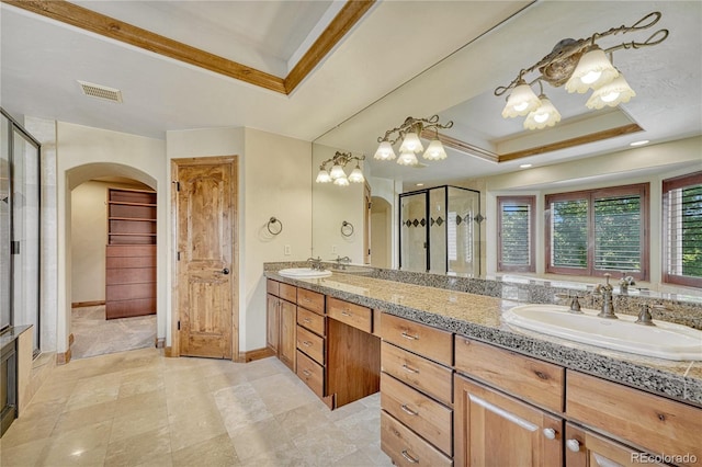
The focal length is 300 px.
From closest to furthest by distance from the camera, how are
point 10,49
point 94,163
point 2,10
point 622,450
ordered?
point 622,450, point 2,10, point 10,49, point 94,163

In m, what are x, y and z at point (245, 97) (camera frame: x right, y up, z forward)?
(-0.85, 1.10, 2.38)

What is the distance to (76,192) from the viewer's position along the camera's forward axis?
5.12m

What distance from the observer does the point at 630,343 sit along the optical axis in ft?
2.80

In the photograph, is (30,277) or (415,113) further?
(30,277)

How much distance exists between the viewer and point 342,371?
7.03 feet

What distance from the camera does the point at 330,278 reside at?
253 cm

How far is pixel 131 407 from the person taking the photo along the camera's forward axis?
7.00 feet

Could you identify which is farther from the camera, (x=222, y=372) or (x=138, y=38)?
(x=222, y=372)

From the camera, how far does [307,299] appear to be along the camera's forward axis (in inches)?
89.5

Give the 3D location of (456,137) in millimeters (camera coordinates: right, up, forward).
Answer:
(739, 670, 2068)

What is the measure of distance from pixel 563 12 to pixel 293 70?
1.63 metres

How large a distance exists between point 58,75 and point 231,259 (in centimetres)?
186

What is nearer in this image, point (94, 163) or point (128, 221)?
point (94, 163)

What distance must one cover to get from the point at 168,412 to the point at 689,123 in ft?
10.6

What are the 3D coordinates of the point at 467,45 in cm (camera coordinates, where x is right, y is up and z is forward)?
(67, 108, 171)

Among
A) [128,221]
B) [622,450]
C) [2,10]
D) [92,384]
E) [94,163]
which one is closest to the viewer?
[622,450]

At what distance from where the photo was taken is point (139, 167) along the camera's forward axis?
10.6ft

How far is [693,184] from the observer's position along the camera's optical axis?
116cm

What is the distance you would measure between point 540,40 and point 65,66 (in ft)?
9.50

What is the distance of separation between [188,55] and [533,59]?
211 centimetres

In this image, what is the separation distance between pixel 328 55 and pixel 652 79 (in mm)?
1579

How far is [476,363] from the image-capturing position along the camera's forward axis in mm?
1137
